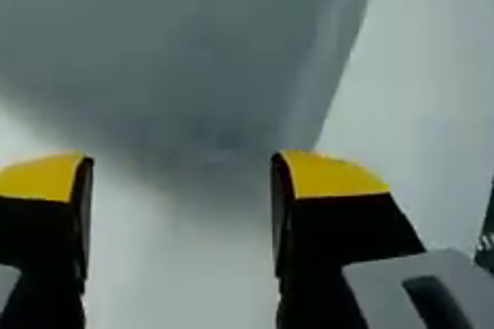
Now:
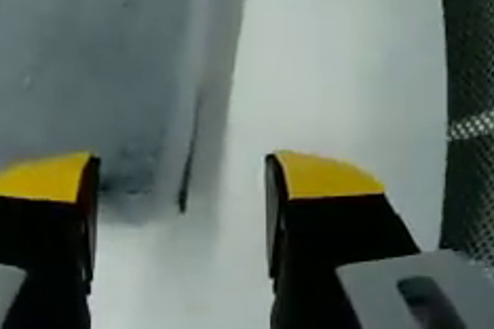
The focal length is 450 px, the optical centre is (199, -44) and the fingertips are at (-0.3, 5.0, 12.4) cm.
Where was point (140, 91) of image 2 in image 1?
[256, 101]
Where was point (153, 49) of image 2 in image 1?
[274, 70]
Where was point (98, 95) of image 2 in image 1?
[217, 96]
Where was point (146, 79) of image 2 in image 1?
[264, 93]
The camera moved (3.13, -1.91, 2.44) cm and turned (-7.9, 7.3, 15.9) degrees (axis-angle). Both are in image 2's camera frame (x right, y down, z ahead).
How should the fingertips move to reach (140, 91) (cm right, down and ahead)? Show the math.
Match in image 1: (256, 101)
Lens distortion: too large to triangulate
Estimated depth ≈ 14.8 cm
Right of the camera ≈ -2.0 cm
Down from the camera ≈ 4.6 cm
From the fingertips = (right, down, depth) − fingertips = (-2.0, 4.6, 14.8) − (-0.3, 5.0, 12.4) = (-1.7, -0.4, 2.4) cm
Is that point where the fingertips would close? no
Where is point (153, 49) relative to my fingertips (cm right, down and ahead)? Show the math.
Match in image 1: (274, 70)
Lens distortion: small
With the camera's turn undone = (274, 70) rotated by (7.9, -7.3, -15.9) degrees = (234, -11)
Disparity in x = 234 − 153 = 81 px
Pixels from centre = 234 − 199 = 35 px
Depth = (focal length × move right − pixels from centre × move ahead) ÷ disparity = (450 × 3.13 − 35 × 2.44) ÷ 81 = (1408.5 − 85.4) ÷ 81 = 1323.1 ÷ 81 = 16.3 cm
Right of the camera = (x − centre x) × depth ÷ focal length = (153 − 199) × 16.3 ÷ 450 = -1.7 cm
Down from the camera = (y − centre y) × depth ÷ focal length = (49 − (-44)) × 16.3 ÷ 450 = 3.4 cm
From the fingertips = (right, down, depth) − fingertips = (-1.7, 3.4, 16.3) − (-0.3, 5.0, 12.4) = (-1.4, -1.6, 3.9) cm
Is that point where the fingertips would close? no
